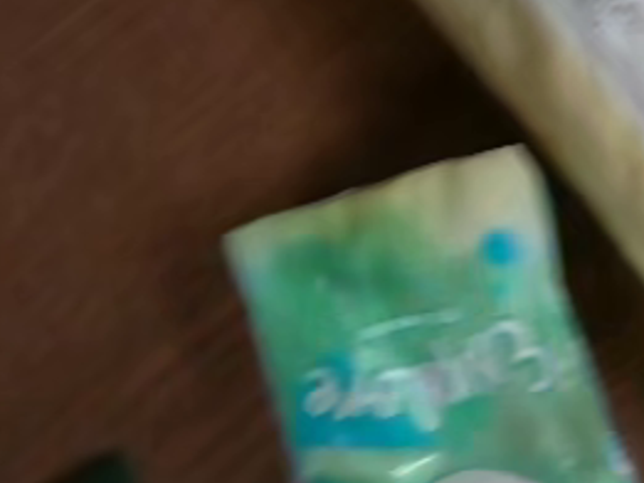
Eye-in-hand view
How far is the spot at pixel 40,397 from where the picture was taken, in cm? 18.4 cm
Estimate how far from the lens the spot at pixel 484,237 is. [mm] 128 mm
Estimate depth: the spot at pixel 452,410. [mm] 130 mm
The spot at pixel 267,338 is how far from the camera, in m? 0.140 m
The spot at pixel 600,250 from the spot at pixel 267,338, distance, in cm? 6.6 cm
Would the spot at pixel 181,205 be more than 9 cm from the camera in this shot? Yep
